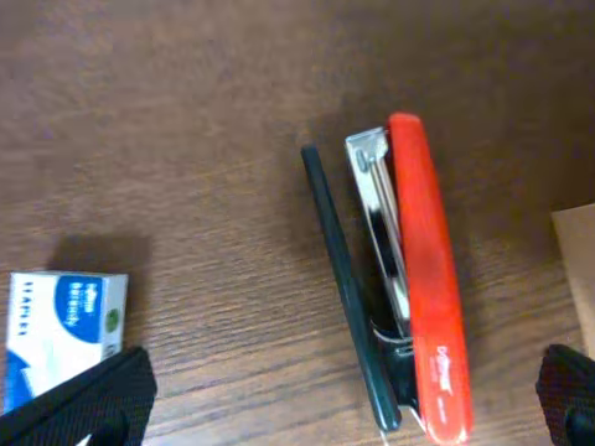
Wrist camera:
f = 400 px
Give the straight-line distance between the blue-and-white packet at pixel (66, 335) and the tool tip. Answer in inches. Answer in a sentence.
The Euclidean distance from the gripper fingertips to the blue-and-white packet at pixel (66, 335) is 3.7 inches.
